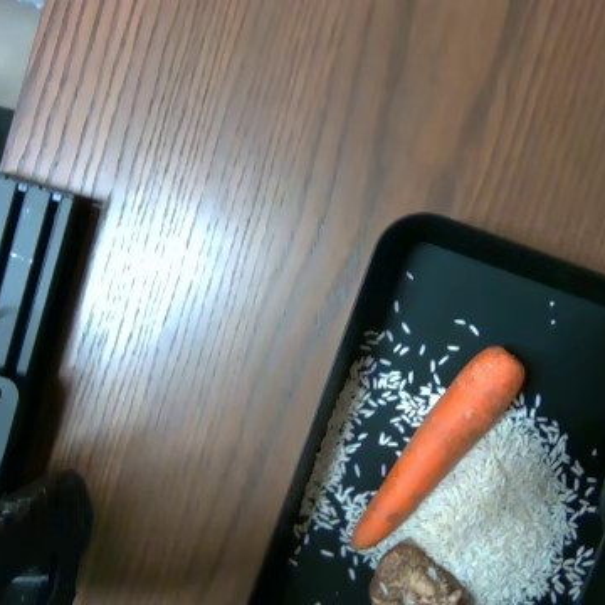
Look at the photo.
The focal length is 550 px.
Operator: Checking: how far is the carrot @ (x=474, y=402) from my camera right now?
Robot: It's about 27.7 cm away.
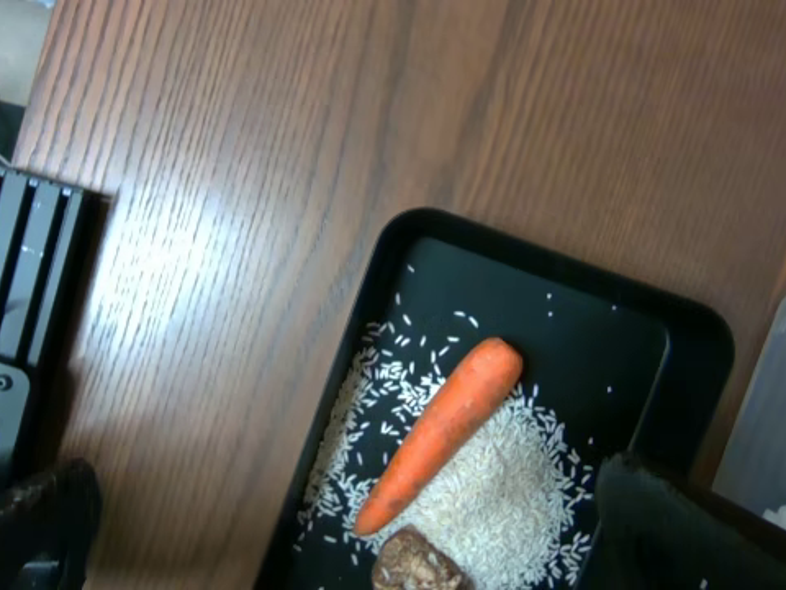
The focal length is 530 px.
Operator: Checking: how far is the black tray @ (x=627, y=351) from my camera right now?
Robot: It's about 29.8 cm away.
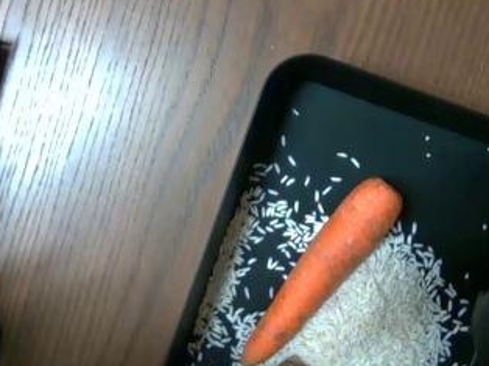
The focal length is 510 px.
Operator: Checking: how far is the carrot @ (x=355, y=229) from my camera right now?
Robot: It's about 27.7 cm away.
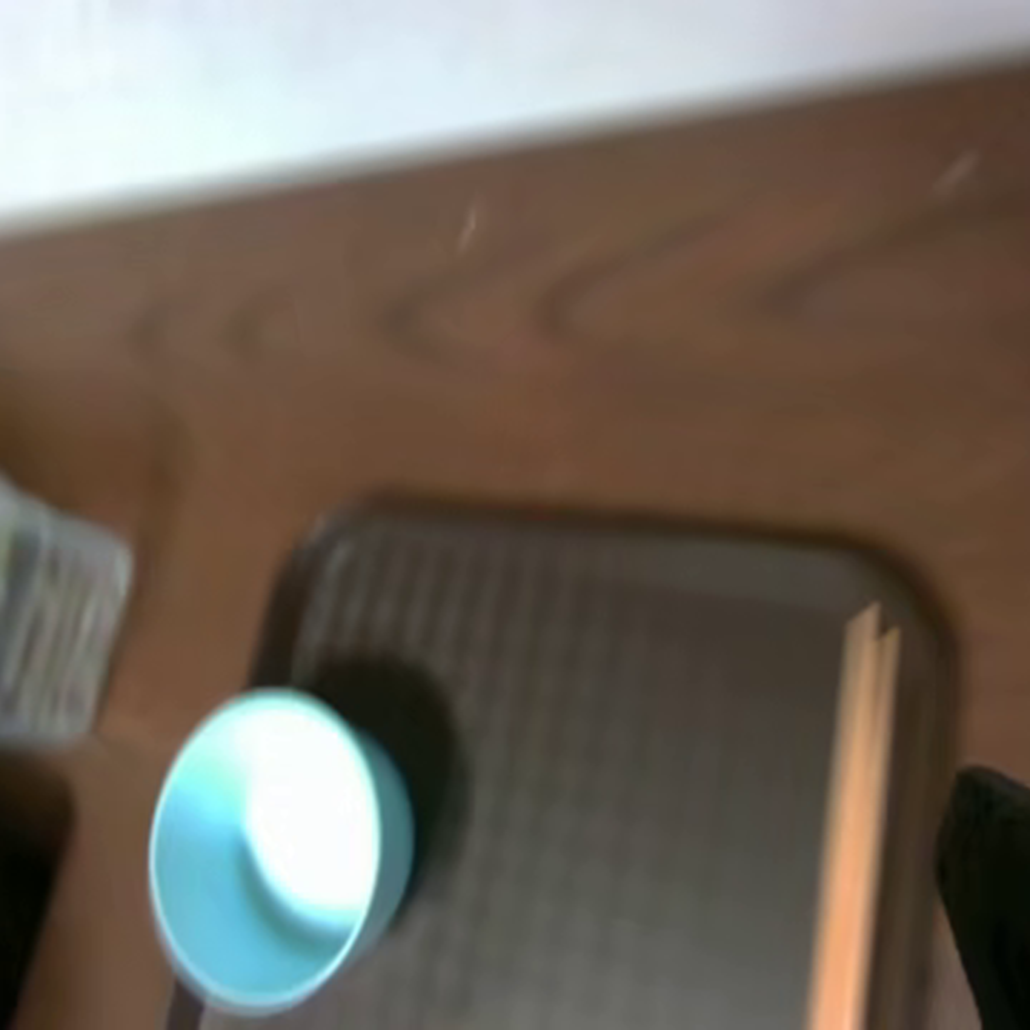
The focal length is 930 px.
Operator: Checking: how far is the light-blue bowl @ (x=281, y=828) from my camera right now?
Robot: It's about 43.5 cm away.
